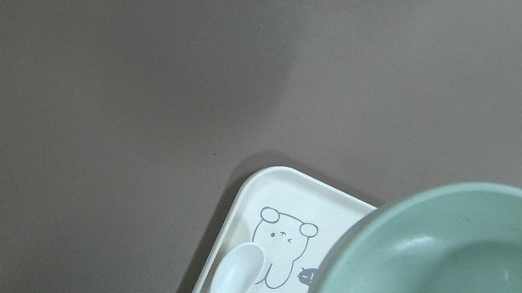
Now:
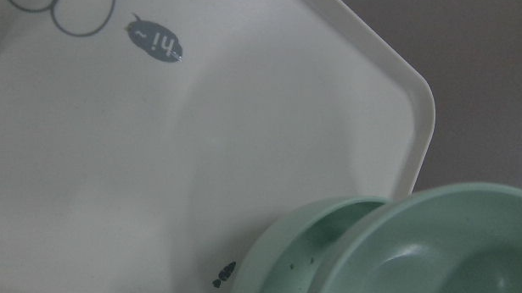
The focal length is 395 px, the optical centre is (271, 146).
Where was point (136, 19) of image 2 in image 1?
[303, 270]
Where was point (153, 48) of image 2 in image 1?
[311, 282]
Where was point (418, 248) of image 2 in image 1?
out of view
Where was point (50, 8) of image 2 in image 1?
[265, 280]
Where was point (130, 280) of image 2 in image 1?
out of view
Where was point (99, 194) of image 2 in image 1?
out of view
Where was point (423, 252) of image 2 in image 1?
out of view
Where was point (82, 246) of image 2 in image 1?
out of view
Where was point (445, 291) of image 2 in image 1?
out of view
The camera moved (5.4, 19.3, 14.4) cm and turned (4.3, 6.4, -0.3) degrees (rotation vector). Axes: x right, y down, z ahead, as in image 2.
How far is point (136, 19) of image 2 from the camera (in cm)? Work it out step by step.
Same point in image 1: (303, 270)
Lens distortion: small
Corrected for the turn = (303, 270) rotated by (-4.3, -6.4, 0.3) degrees = (258, 303)
Disparity in y = 303 − 19 = 284 px
Pixels from centre = 303 − 146 = 157 px
Depth = (focal length × move down − pixels from centre × move ahead) / disparity = (395 × 19.3 − 157 × 14.4) / 284 = (7623.5 − 2260.8) / 284 = 5362.7 / 284 = 18.9 cm
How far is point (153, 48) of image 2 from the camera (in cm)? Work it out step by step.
Same point in image 1: (311, 282)
Lens distortion: small
Corrected for the turn = (311, 282) rotated by (-4.3, -6.4, 0.3) degrees = (266, 315)
Disparity in y = 315 − 48 = 267 px
Pixels from centre = 315 − 146 = 169 px
Depth = (focal length × move down − pixels from centre × move ahead) / disparity = (395 × 19.3 − 169 × 14.4) / 267 = (7623.5 − 2433.6) / 267 = 5189.9 / 267 = 19.4 cm
